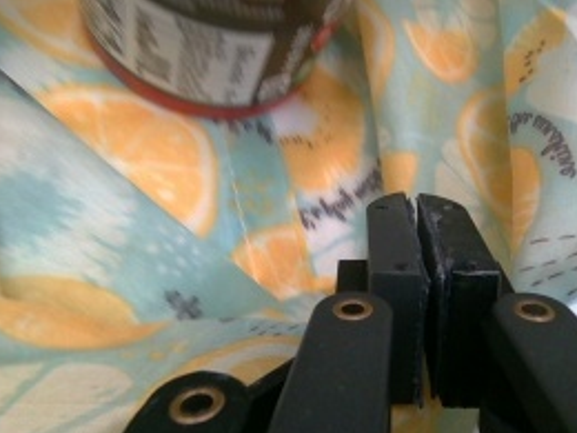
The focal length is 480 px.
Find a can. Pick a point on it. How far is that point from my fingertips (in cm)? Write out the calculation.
Where the fingertips would meet: at (407, 256), depth ≈ 11.2 cm
Can: at (211, 32), depth ≈ 9.9 cm
Ahead = object depth − fingertip depth = 9.9 − 11.2 = -1.3 cm
Right of the fingertips ≈ -4.2 cm
Down from the fingertips ≈ -4.7 cm
Distance = √(ahead² + right² + down²) = √((-1.3)² + (-4.2)² + (-4.7)²) = 6.4 cm
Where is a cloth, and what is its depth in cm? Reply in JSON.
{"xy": [123, 234], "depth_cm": 11.1}
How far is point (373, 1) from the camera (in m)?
0.139
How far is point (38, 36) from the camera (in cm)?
12.0
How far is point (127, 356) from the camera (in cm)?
10.4
